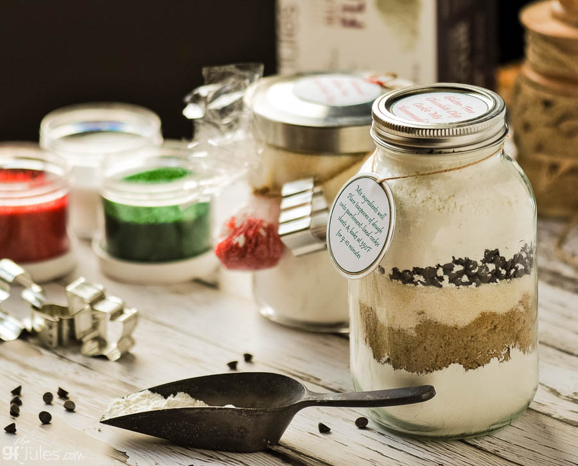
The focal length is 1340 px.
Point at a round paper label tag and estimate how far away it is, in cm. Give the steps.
Pixel: (360, 225)
Edge pixels: (350, 277), (370, 173)
Apparent size = √((370 - 350)² + (277 - 173)²) = 106 px
Actual size ≈ 5.1 cm
Depth = focal length · actual size / apparent size = 1340 · 5.1 / 106 = 64.5 cm
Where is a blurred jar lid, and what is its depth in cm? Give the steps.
Pixel: (318, 110)
Edge pixels: (252, 114), (409, 83)
Apparent size = √((409 - 252)² + (114 - 83)²) = 160 px
Actual size ≈ 8.8 cm
Depth = focal length · actual size / apparent size = 1340 · 8.8 / 160 = 73.7 cm
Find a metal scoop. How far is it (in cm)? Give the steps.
Pixel: (249, 411)
Edge pixels: (100, 421), (434, 390)
Apparent size = √((434 - 100)² + (421 - 390)²) = 335 px
Actual size ≈ 16.7 cm
Depth = focal length · actual size / apparent size = 1340 · 16.7 / 335 = 66.8 cm
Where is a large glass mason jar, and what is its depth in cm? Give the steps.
Pixel: (449, 267)
Edge pixels: (447, 84), (452, 436)
Apparent size = √((452 - 447)² + (436 - 84)²) = 352 px
Actual size ≈ 16.8 cm
Depth = focal length · actual size / apparent size = 1340 · 16.8 / 352 = 64.0 cm
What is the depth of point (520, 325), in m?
0.65
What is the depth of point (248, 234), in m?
0.75
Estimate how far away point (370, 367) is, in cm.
66.6
